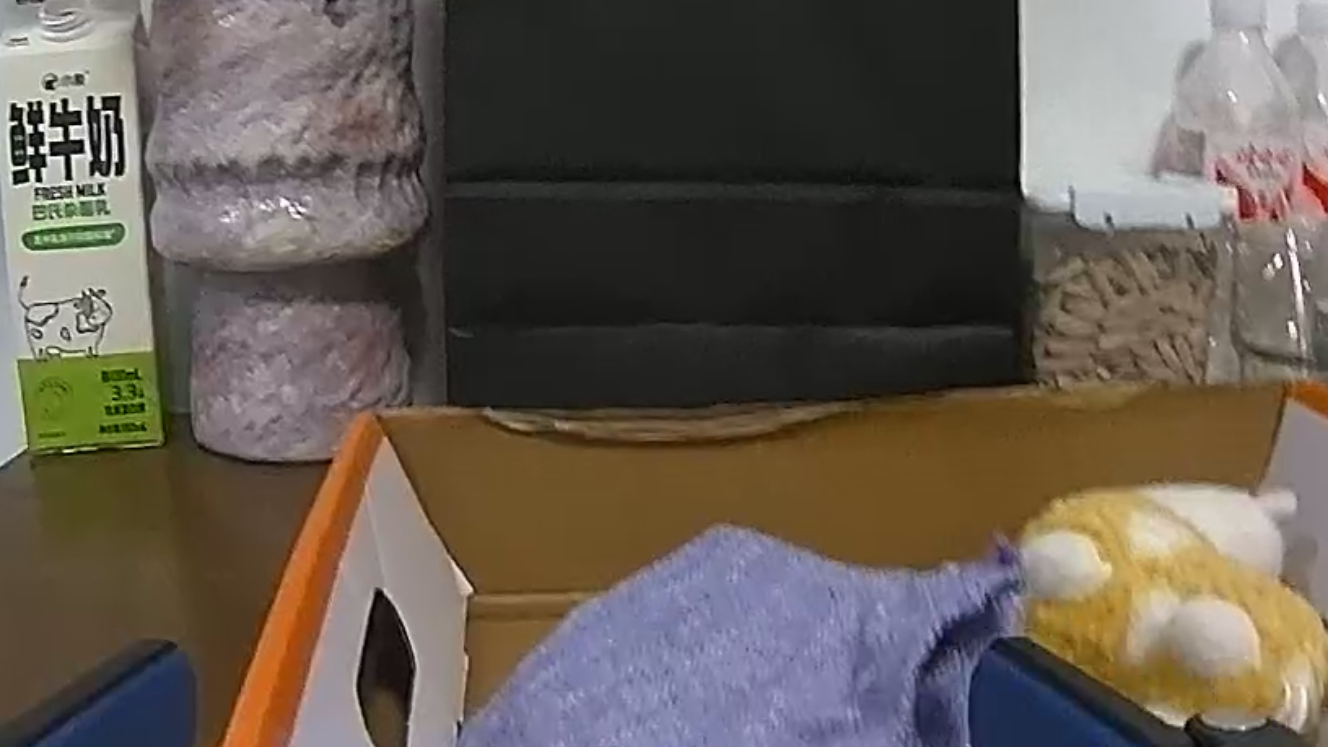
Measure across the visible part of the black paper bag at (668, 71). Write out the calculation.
Physical size ≈ 25.2 cm
Endpoints: (444, 75), (1017, 67)
Apparent size = √((1017 − 444)² + (75 − 67)²) = 573 px
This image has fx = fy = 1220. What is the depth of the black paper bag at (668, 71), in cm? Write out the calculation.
Distance = focal length × physical size ÷ apparent size = 1220 × 25.2 ÷ 573 = 53.7 cm
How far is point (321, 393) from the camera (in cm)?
55.7
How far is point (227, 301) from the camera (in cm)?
55.1
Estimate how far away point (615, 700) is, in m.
0.271
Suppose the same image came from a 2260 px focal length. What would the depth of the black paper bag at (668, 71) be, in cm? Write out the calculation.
Distance = focal length × physical size ÷ apparent size = 2260 × 25.2 ÷ 573 = 99.4 cm
